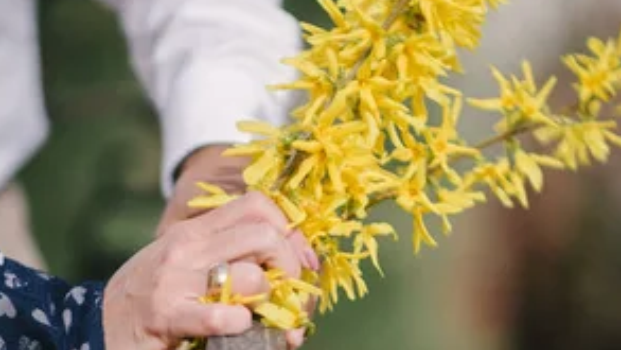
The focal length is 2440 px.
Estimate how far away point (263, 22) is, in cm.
160.1
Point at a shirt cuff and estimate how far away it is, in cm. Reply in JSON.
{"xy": [217, 111], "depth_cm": 153.9}
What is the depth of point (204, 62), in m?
1.579
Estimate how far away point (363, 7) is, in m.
1.288
